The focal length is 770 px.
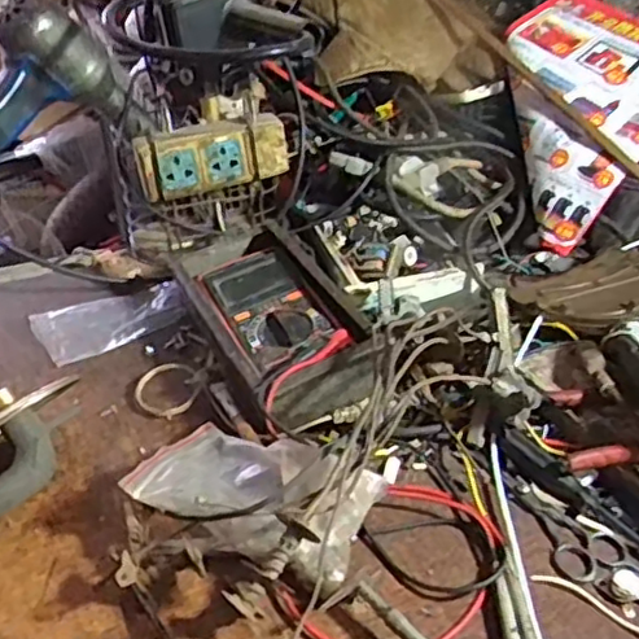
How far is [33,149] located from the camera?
6.793 ft

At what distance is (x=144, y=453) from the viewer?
559mm

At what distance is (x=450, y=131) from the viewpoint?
0.833 meters

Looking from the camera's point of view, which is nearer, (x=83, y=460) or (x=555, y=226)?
(x=83, y=460)

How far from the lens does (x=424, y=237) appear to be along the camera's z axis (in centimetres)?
71.9

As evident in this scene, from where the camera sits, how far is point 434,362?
620 millimetres

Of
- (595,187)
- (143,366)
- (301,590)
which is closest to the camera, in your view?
(301,590)

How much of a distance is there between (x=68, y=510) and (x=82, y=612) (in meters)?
0.080

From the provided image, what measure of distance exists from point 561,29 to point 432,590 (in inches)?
26.60

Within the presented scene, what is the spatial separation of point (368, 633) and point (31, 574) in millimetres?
205

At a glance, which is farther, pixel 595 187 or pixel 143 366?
pixel 595 187

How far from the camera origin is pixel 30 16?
1.982ft

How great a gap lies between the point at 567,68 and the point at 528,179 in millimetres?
161

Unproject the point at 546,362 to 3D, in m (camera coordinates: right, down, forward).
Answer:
(0.184, 0.035, 0.616)

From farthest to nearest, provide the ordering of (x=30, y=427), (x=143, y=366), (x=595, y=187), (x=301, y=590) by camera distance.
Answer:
(x=595, y=187) → (x=143, y=366) → (x=30, y=427) → (x=301, y=590)

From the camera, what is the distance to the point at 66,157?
2.072 m

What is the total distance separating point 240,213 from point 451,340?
1.074 feet

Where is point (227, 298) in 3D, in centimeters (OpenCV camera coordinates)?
(-7.8, -1.8, 65.1)

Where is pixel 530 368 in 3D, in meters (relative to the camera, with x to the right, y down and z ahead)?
(0.168, 0.039, 0.607)

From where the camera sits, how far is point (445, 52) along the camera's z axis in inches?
32.14

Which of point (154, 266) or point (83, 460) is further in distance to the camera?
point (154, 266)

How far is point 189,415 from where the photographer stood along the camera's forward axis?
59.0 centimetres

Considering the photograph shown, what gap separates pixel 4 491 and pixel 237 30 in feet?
1.420
